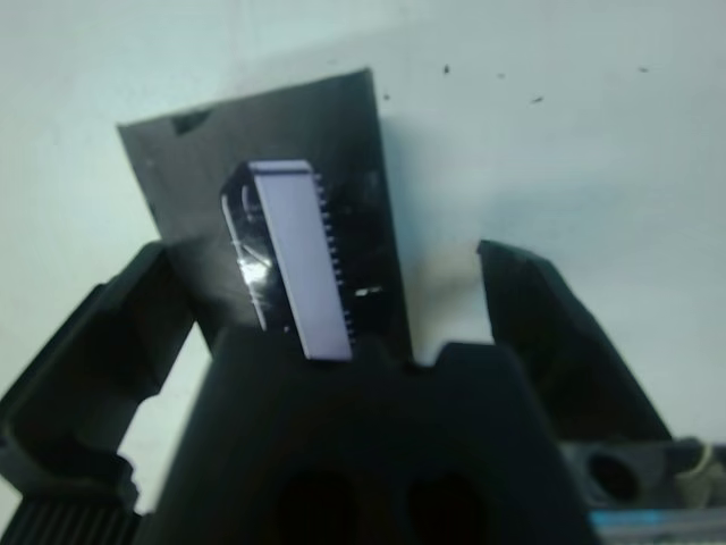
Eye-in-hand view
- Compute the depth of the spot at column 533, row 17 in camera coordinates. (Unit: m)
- 0.108 m
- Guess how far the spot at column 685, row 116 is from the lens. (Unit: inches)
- 4.5 in
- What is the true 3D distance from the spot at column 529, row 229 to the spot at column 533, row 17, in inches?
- 2.8 in
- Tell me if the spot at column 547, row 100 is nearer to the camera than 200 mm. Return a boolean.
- true
